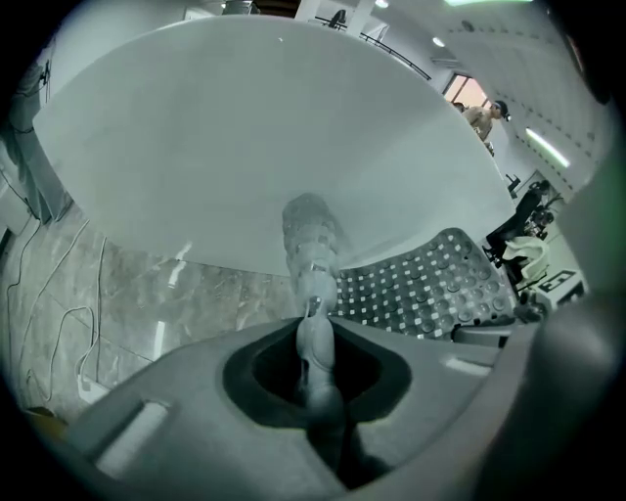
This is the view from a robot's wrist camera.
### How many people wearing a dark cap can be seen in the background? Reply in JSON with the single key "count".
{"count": 1}

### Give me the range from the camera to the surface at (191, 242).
Close to 32.4 cm.

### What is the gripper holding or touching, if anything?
The gripper's tip appears to be at the large pale surface, and no separate object can be seen held in it.

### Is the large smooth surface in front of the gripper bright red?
No, the large smooth surface is pale grey or white.

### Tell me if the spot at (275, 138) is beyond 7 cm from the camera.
Yes.

